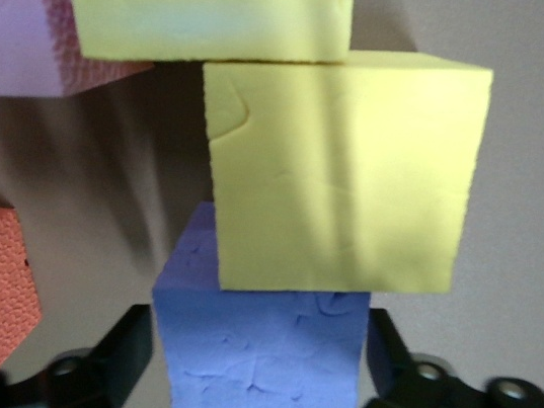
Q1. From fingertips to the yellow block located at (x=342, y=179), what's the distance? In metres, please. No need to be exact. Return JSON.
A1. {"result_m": 0.10}

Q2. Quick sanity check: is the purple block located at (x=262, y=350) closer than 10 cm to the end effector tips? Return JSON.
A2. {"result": true}

